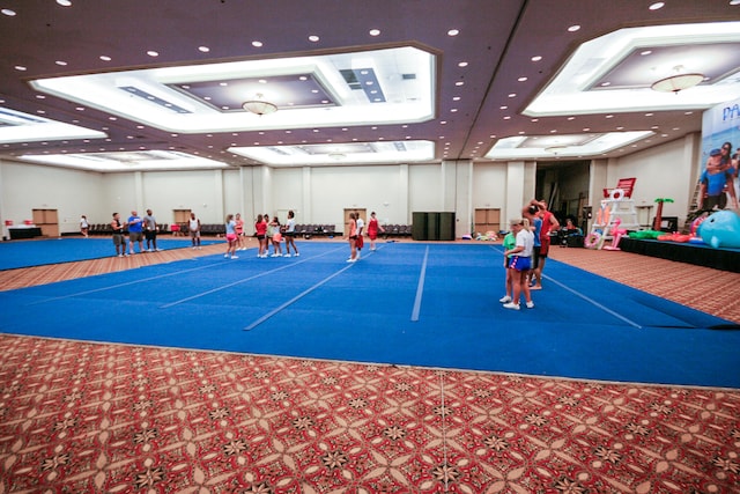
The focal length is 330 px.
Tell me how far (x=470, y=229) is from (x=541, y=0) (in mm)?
17385

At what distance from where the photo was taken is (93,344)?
4.10 m

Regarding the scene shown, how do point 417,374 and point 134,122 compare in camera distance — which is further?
point 134,122

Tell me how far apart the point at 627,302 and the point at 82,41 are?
12032 millimetres

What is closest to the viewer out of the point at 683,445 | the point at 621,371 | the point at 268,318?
the point at 683,445

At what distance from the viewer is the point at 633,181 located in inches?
557

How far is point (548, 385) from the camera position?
118 inches

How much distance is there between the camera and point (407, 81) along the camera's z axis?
11125 mm

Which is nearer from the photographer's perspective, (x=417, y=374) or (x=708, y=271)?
(x=417, y=374)

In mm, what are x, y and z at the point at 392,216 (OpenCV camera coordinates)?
(1624, -2166, 23750)

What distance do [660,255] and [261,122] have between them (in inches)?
646

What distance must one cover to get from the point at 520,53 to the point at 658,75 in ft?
19.0

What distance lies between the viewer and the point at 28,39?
22.8 ft

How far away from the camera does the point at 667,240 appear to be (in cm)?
1230

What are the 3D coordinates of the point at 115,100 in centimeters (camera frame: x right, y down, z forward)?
(-930, -536, 1202)

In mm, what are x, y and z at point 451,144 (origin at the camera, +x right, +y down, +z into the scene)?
(4238, -5350, 17141)

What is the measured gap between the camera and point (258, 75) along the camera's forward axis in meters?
9.90

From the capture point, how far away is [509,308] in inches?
215

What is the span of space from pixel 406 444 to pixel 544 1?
716 centimetres

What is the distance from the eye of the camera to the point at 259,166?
2327 centimetres

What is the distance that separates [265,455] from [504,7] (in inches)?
299

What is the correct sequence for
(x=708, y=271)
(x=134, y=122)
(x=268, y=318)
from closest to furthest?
1. (x=268, y=318)
2. (x=708, y=271)
3. (x=134, y=122)

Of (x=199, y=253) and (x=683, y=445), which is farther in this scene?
(x=199, y=253)
